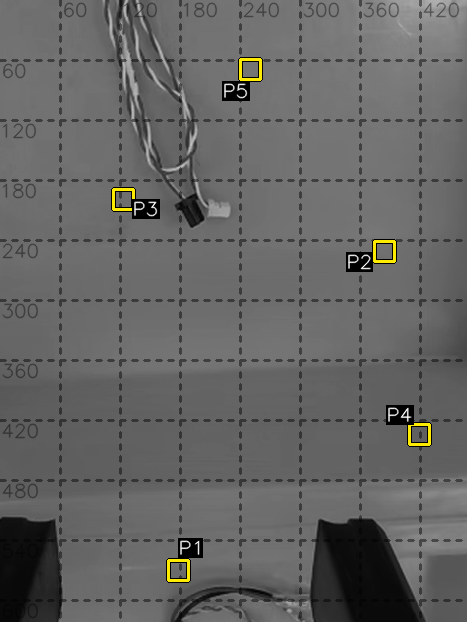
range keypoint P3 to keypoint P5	6.5 cm.
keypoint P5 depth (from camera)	19.6 cm.
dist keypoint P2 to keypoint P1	17.4 cm.
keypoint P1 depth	27.8 cm.
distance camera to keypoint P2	22.7 cm.
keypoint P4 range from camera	20.7 cm.
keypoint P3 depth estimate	20.9 cm.
